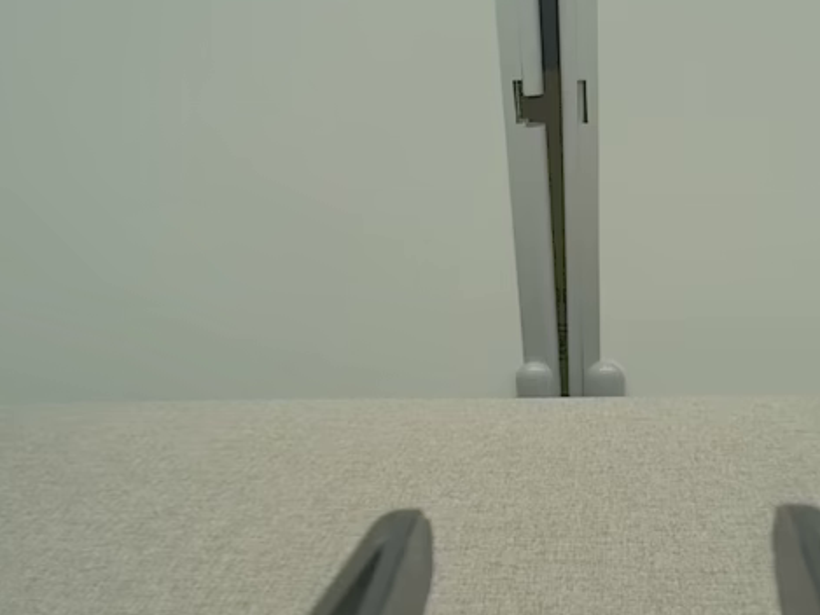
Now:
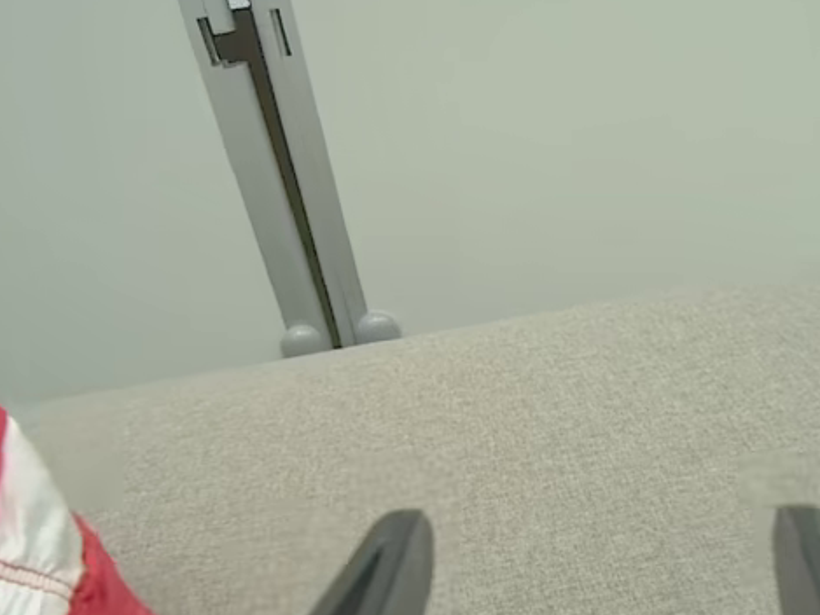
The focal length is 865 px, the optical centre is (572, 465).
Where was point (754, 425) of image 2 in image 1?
out of view
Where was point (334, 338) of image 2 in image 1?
[563, 378]
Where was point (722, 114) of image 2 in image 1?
out of view
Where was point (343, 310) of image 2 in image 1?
[577, 356]
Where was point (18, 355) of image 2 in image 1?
[291, 348]
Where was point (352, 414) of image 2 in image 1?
[640, 465]
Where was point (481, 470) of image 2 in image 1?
[767, 539]
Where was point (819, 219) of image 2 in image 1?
out of view
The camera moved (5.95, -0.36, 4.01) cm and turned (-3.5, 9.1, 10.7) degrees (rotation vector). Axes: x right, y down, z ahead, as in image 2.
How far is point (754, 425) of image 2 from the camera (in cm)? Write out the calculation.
In image 1: out of view, so can't triangulate
Depth by eye ≈ 33.4 cm
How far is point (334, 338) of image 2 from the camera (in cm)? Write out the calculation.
In image 1: (563, 378)
Lens distortion: small
Corrected for the turn = (563, 378) rotated by (3.5, -9.1, -10.7) degrees = (403, 339)
Disparity in x = 403 - 334 = 69 px
Pixels from centre = 403 - 572 = -169 px
Depth = (focal length × move right - pixels from centre × move ahead) / disparity = (865 × 5.95 - (-169) × 4.01) / 69 = (5146.75 - (-677.69)) / 69 = 5824.44 / 69 = 84.4 cm
